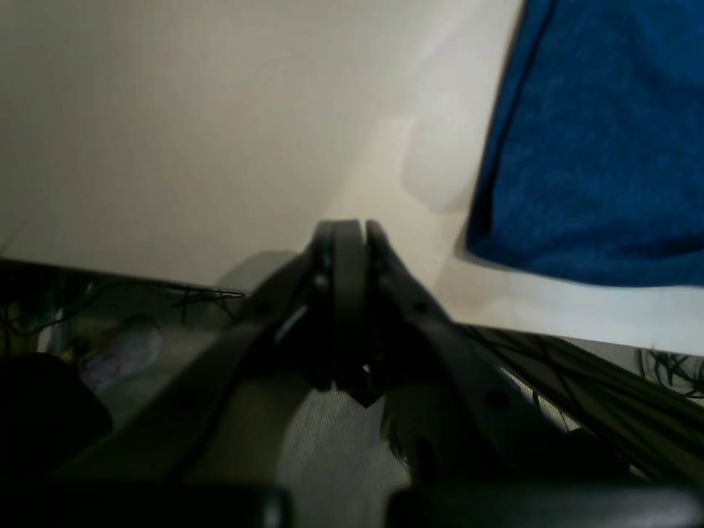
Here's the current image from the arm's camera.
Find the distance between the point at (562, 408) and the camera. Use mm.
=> Around 382 millimetres.
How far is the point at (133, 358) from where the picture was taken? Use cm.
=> Around 81.0 centimetres.
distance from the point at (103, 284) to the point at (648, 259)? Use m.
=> Around 0.931 metres.
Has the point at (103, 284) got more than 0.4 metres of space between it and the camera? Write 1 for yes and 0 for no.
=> 1
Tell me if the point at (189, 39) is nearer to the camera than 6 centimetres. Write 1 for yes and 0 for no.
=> 0
